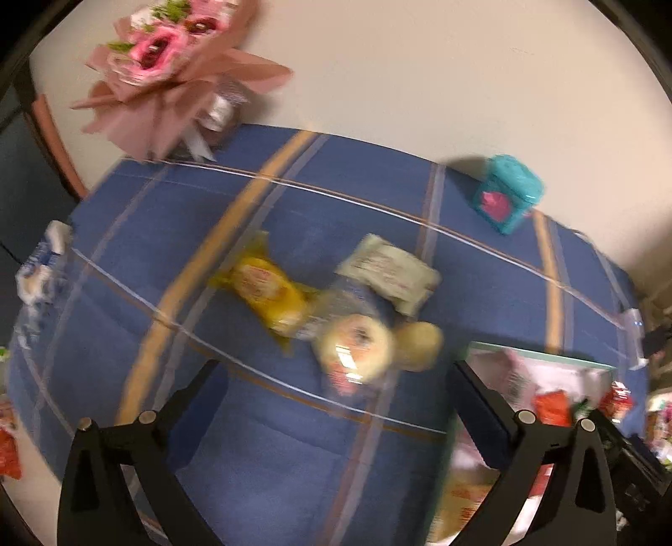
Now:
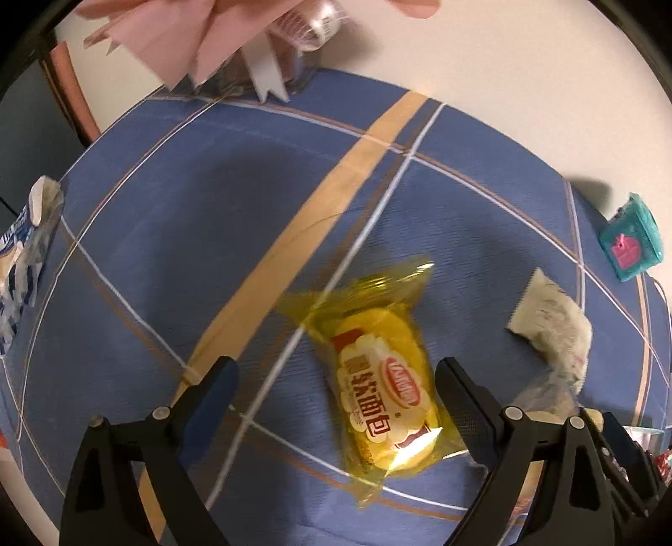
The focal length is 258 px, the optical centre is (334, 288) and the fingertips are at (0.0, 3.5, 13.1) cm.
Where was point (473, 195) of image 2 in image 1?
[323, 198]
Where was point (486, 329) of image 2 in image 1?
[317, 274]
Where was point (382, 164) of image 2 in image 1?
[263, 193]
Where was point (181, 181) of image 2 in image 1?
[151, 219]
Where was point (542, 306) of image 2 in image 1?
[364, 255]
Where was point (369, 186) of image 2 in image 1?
[252, 208]
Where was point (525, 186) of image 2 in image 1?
[384, 180]
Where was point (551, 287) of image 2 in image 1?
[378, 243]
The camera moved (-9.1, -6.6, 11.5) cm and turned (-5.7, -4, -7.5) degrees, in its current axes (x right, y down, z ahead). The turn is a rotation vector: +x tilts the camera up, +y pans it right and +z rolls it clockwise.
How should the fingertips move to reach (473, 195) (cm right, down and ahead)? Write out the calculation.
Match in image 1: (323, 198)
Lens distortion: too large to triangulate
Estimated depth: about 18.0 cm
Right of the camera: about 11.5 cm
Down from the camera: about -7.6 cm
Offset = (right, down, depth) - fingertips = (11.5, -7.6, 18.0) - (0.0, 3.5, 13.1) = (11.5, -11.1, 4.9) cm
Is that point where the fingertips would close? no
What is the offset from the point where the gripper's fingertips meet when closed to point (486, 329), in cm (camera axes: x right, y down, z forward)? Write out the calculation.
Match in image 1: (317, 274)
Lens distortion: too large to triangulate
Estimated depth: about 14.0 cm
Right of the camera: about 9.5 cm
Down from the camera: about 2.6 cm
Offset = (right, down, depth) - fingertips = (9.5, 2.6, 14.0) - (0.0, 3.5, 13.1) = (9.5, -0.9, 0.9) cm
Is that point where the fingertips would close? no
